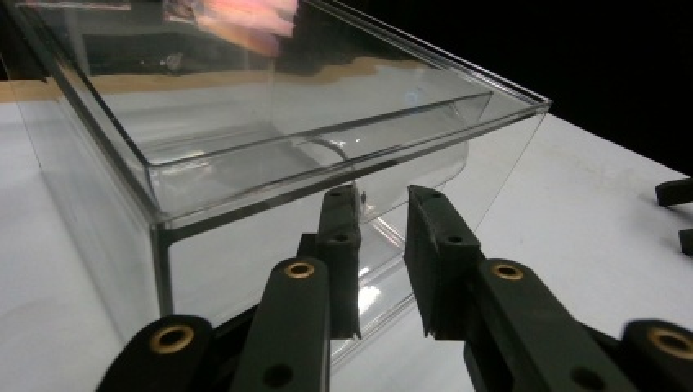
the surface at <631, 260> depth	269 mm.
the surface at <412, 71> depth	182 mm.
the surface at <455, 285> depth	77 mm.
the surface at <514, 93> depth	150 mm.
the surface at <561, 167> depth	379 mm.
the surface at <84, 267> depth	159 mm.
depth of the surface at <667, 253>	289 mm.
